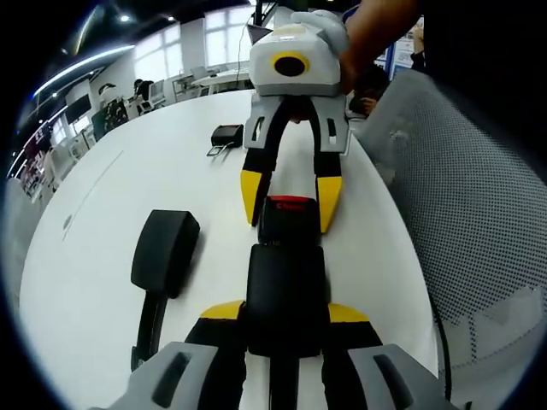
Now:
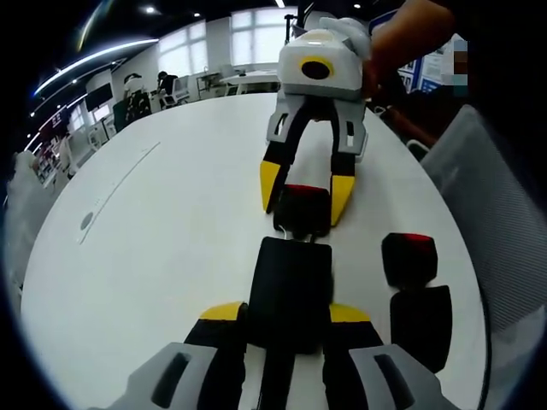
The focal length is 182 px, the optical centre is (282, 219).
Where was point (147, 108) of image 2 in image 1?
[124, 116]
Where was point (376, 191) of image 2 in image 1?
[281, 164]
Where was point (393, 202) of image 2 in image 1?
[297, 172]
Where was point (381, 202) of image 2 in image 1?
[282, 173]
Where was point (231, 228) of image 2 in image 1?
[153, 207]
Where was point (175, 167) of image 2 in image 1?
[130, 168]
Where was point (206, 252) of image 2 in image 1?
[135, 225]
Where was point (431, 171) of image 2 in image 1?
[365, 141]
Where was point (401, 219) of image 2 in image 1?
[300, 186]
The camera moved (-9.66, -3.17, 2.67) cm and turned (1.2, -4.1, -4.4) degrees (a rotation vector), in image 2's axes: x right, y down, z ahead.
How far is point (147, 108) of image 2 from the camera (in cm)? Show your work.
Same point in image 1: (124, 116)
Lens distortion: too large to triangulate
Estimated depth ≈ 173.4 cm
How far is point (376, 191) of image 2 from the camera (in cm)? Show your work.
Same point in image 1: (281, 164)
Lens distortion: too large to triangulate
Estimated depth ≈ 20.4 cm
